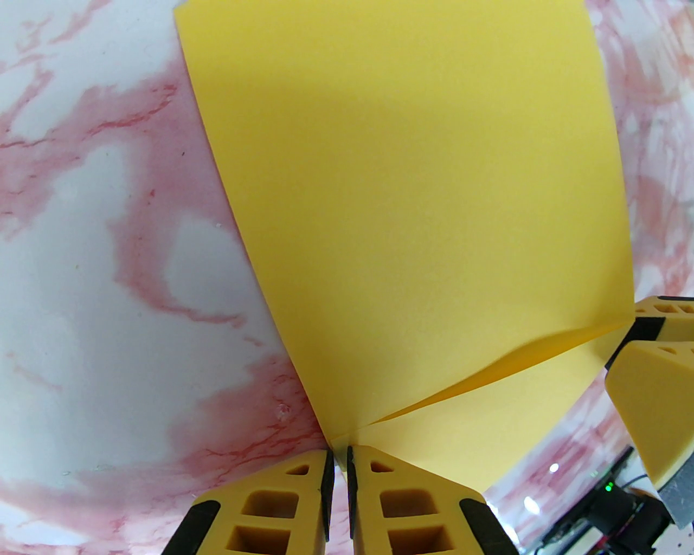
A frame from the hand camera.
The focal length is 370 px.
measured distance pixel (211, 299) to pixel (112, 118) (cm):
3.9
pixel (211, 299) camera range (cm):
6.6
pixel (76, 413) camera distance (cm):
6.1
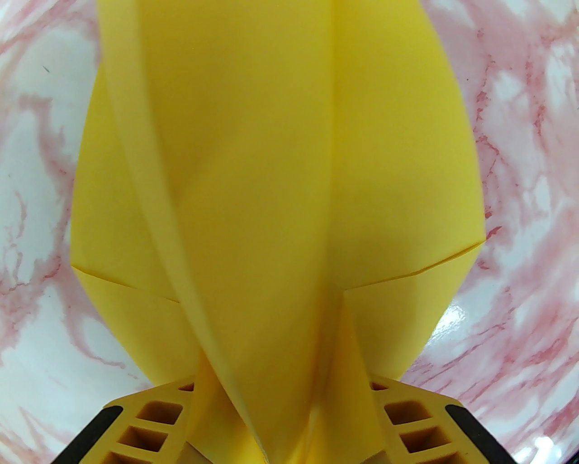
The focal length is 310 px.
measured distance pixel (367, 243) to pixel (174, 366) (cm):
7.3
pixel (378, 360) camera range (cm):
8.8
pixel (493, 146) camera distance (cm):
7.8
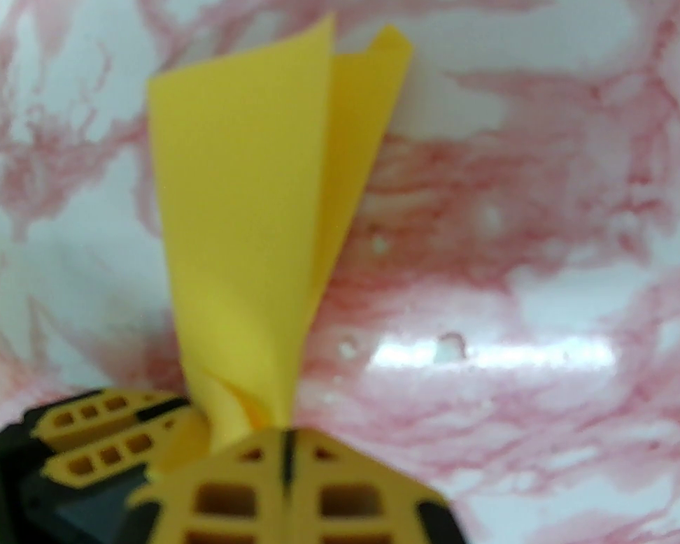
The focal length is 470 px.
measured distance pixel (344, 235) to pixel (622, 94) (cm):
8.3
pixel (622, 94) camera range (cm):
9.0
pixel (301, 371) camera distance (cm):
15.2
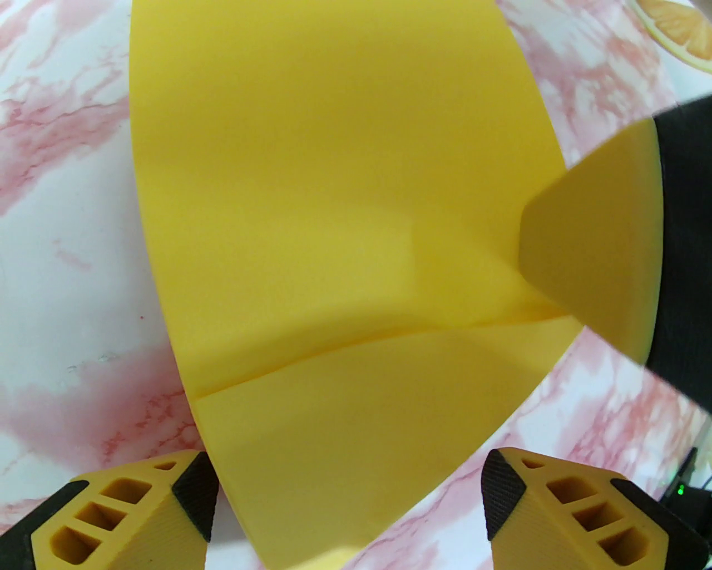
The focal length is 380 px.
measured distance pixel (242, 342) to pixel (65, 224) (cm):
6.5
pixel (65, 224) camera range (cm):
8.2
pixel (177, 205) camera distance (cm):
6.9
